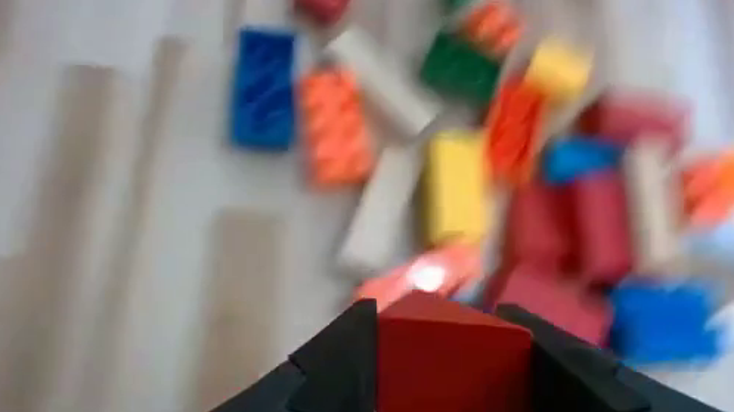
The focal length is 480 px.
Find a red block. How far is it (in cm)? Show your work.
Location: (451, 384)
Edge pixels: (378, 385), (528, 390)
Span in the image = √((528 - 378)² + (390 - 385)²) = 150 px
Physical span ≈ 2.8 cm
Distance from the camera = focal length × physical span / span in the image = 480 × 2.8 / 150 = 9.0 cm
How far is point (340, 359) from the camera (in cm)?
7.5
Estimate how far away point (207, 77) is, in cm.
27.4
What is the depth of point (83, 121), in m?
0.252
